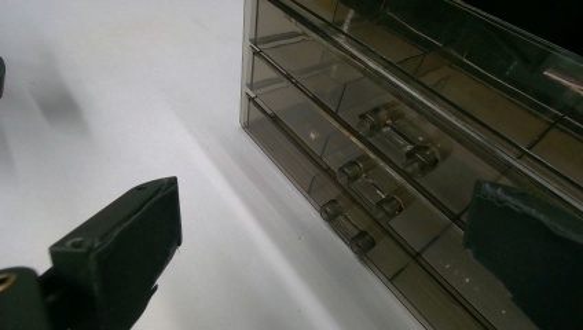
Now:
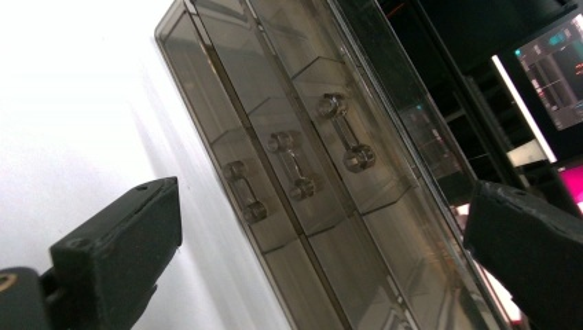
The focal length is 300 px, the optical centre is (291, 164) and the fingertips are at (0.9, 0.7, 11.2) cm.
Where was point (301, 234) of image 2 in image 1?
[414, 253]
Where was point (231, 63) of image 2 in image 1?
[291, 121]
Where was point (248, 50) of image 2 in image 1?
[295, 104]
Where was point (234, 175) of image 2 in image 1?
[329, 214]
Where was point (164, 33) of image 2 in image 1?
[245, 121]
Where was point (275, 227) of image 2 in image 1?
[389, 253]
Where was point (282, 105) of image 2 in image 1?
[342, 138]
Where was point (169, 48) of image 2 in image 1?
[252, 130]
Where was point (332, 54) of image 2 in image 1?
[358, 72]
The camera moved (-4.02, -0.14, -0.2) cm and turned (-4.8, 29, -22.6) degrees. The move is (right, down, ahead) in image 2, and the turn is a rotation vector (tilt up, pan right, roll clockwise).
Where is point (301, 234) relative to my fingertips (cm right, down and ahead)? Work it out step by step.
In image 1: (414, 253)
Lens distortion: small
With the camera's turn undone = (414, 253) rotated by (4.8, -29, 22.6) degrees = (223, 232)
Parallax in x = 223 - 301 = -78 px
Pixels from centre = 223 - 291 = -68 px
Depth = (focal length × move right - pixels from centre × move ahead) / parallax = (300 × (-4.02) - (-68) × (-0.2)) / (-78) = (-1206 - 13.6) / (-78) = -1219.6 / (-78) = 15.6 cm
Right of the camera = (x - centre x) × depth / focal length = (301 - 291) × 15.6 / 300 = 0.5 cm
Down from the camera = (y - centre y) × depth / focal length = (234 - 164) × 15.6 / 300 = 3.6 cm
From the fingertips = (right, down, depth) - fingertips = (0.5, 3.6, 15.6) - (0.9, 0.7, 11.2) = (-0.4, 2.9, 4.4) cm
Between the fingers? no
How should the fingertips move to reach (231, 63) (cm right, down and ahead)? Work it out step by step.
In image 1: (291, 121)
Lens distortion: small
With the camera's turn undone = (291, 121) rotated by (4.8, -29, 22.6) degrees = (154, 59)
Parallax in x = 154 - 231 = -77 px
Pixels from centre = 154 - 291 = -137 px
Depth = (focal length × move right - pixels from centre × move ahead) / parallax = (300 × (-4.02) - (-137) × (-0.2)) / (-77) = (-1206 - 27.4) / (-77) = -1233.4 / (-77) = 16.0 cm
Right of the camera = (x - centre x) × depth / focal length = (231 - 291) × 16.0 / 300 = -3.2 cm
Down from the camera = (y - centre y) × depth / focal length = (63 - 164) × 16.0 / 300 = -5.4 cm
From the fingertips = (right, down, depth) - fingertips = (-3.2, -5.4, 16.0) - (0.9, 0.7, 11.2) = (-4.1, -6.1, 4.8) cm
Between the fingers? no
